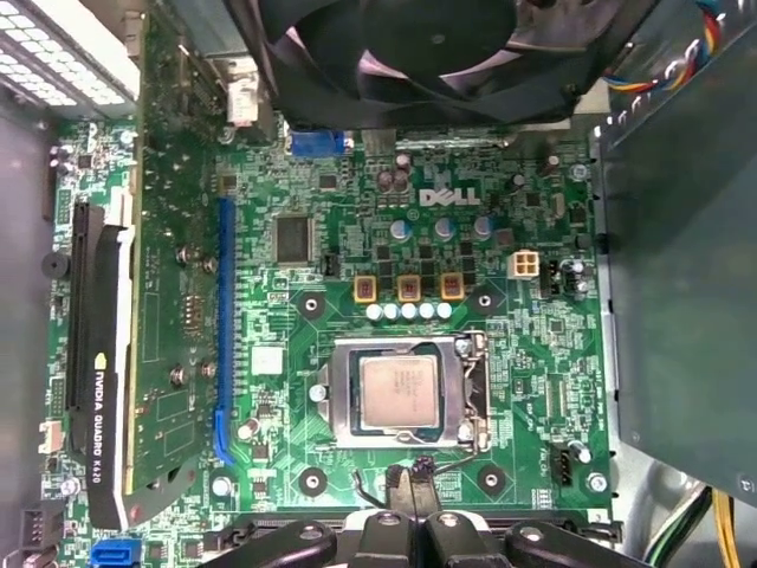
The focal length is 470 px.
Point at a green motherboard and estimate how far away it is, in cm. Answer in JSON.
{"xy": [374, 247], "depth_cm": 20.7}
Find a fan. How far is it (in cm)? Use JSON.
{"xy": [343, 64], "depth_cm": 13.6}
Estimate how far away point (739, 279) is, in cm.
13.1
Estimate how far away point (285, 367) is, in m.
0.204
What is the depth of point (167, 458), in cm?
15.0
